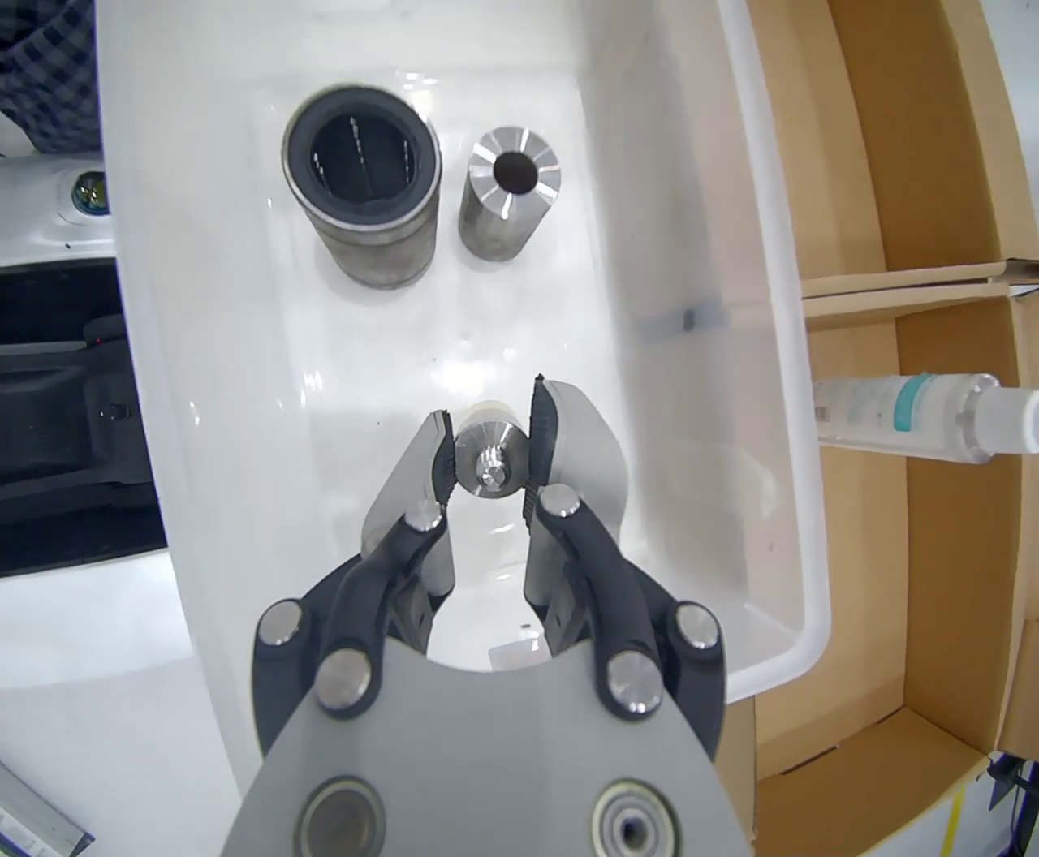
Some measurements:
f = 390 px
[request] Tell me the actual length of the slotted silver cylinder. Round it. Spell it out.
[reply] Six centimetres.
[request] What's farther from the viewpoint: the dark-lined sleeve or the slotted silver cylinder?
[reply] The slotted silver cylinder.
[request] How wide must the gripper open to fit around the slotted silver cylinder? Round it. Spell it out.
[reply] Four centimetres.
